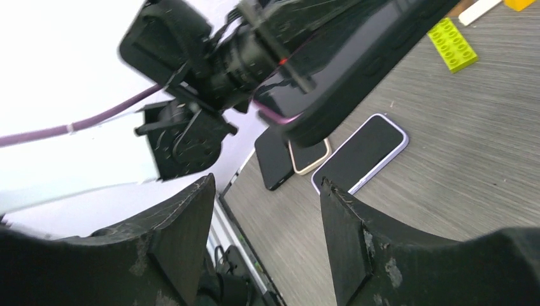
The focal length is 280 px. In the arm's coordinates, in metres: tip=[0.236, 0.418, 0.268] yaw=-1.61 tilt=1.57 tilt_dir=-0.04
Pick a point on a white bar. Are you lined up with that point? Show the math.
White bar: at (60, 167)
Going straight down, the gripper lands at: (434, 279)
Error right in the picture ≈ -0.163 m
Error up in the picture ≈ 0.054 m
Picture right, in the arm's axes = (cos(yaw), sin(yaw)) = (cos(-1.61), sin(-1.61)) = (-0.039, -0.999)
Picture up, in the arm's axes = (-sin(yaw), cos(yaw)) = (0.999, -0.039)
Move = error right × picture right + error up × picture up = -0.163 × (-0.039, -0.999) + 0.054 × (0.999, -0.039) = (0.060, 0.161) m
Target = tip + move = (0.236, 0.418) + (0.060, 0.161) = (0.296, 0.579) m
Distance to move = √(0.060² + 0.161²) = 0.172 m
Lined up (within 0.02 m)? 0.172 ≥ 0.02, so no
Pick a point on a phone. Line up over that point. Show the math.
Phone: at (377, 141)
Going straight down, the gripper lands at: (434, 279)
Error right in the picture ≈ -0.005 m
Error up in the picture ≈ 0.185 m
Picture right, in the arm's axes = (cos(yaw), sin(yaw)) = (cos(-1.61), sin(-1.61)) = (-0.039, -0.999)
Picture up, in the arm's axes = (-sin(yaw), cos(yaw)) = (0.999, -0.039)
Move = error right × picture right + error up × picture up = -0.005 × (-0.039, -0.999) + 0.185 × (0.999, -0.039) = (0.185, -0.002) m
Target = tip + move = (0.236, 0.418) + (0.185, -0.002) = (0.421, 0.416) m
Distance to move = √(0.185² + (-0.002)²) = 0.185 m
Lined up before the move (within 0.02 m)? 0.185 ≥ 0.02, so no
